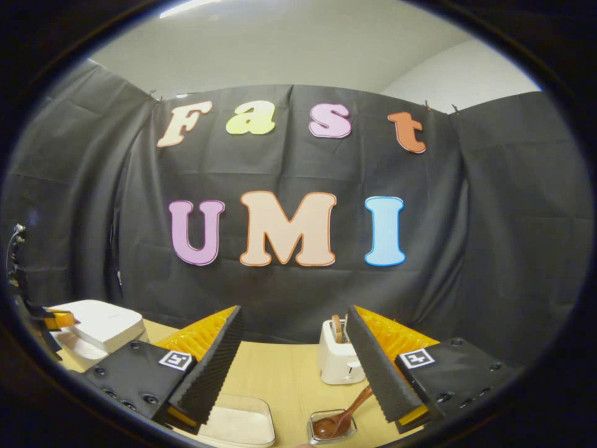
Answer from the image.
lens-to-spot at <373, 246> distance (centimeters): 79.0
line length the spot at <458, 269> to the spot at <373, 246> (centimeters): 52.9
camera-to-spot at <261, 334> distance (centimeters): 76.0
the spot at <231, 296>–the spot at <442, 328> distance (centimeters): 109.5
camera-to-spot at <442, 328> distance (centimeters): 71.7
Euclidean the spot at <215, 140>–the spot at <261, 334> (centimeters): 103.9
